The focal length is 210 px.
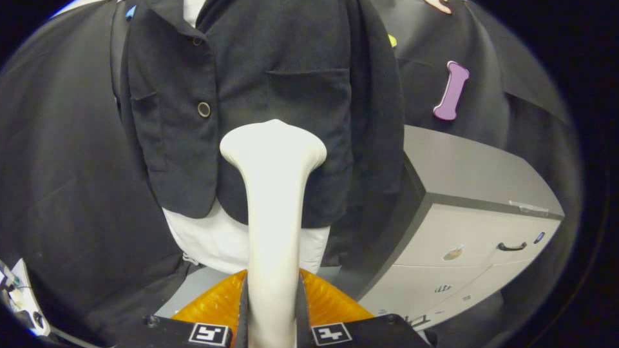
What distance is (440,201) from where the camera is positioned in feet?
0.71

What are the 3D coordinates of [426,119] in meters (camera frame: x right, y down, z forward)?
(0.448, -0.239, 0.666)

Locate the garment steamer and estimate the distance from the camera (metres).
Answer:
(273, 211), 0.130 metres

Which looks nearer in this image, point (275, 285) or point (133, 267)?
point (275, 285)

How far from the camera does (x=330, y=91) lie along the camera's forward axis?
0.726 ft

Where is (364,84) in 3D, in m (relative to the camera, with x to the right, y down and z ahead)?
(0.077, -0.136, 0.246)

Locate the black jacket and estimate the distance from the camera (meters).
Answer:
[270,82], 0.217 meters

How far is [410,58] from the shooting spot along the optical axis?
53.7 centimetres

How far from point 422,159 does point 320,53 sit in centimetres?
22.0

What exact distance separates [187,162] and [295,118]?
0.582 ft

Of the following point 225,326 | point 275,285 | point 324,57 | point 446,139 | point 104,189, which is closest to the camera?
point 225,326

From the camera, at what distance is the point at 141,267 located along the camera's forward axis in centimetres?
68.3

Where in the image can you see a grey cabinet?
(476, 231)

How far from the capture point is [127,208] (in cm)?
67.3

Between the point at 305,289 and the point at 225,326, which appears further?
the point at 305,289

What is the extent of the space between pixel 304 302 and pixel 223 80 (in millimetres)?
277

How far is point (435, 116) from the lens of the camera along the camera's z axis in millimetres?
657

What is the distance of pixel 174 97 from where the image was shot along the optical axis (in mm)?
230

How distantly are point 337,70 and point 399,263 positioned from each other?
1.078ft

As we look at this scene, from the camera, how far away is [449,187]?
0.22 meters
